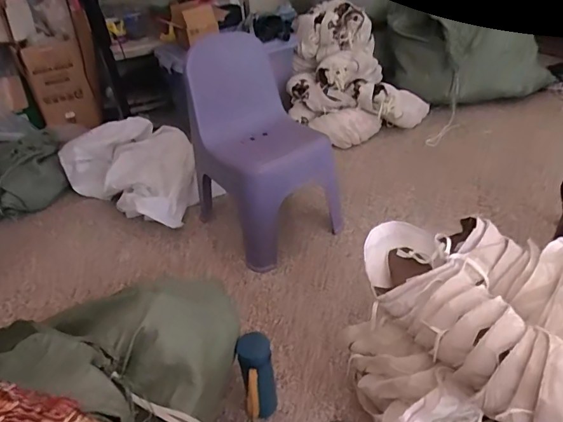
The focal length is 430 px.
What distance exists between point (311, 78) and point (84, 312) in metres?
1.330

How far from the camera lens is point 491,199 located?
145.2 centimetres

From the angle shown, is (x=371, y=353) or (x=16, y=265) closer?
(x=371, y=353)

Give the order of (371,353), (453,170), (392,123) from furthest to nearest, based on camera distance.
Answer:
(392,123)
(453,170)
(371,353)

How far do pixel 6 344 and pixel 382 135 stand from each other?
149.0 cm

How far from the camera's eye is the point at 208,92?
1158mm

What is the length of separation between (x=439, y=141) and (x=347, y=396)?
1.183 metres

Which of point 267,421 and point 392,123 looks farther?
point 392,123

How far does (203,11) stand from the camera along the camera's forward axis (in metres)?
1.701

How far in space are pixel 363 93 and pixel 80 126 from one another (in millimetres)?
1110

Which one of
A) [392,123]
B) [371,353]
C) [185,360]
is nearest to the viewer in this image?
[185,360]

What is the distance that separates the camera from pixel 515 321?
2.081 ft

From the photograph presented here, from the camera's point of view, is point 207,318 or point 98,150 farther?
point 98,150

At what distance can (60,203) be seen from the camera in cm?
146.0

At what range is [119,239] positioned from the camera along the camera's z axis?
1314mm

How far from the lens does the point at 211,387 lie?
0.728 metres

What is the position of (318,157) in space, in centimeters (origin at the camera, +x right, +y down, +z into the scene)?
(10.5, -15.3, 124.4)

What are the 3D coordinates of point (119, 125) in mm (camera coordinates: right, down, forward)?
(-558, -295, 1492)

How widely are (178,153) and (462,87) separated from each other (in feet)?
4.030

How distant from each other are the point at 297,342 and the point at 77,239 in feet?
2.479

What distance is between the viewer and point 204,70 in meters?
1.123

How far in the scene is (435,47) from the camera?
1814 mm

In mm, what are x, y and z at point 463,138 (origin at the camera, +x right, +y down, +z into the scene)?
(738, -295, 1756)
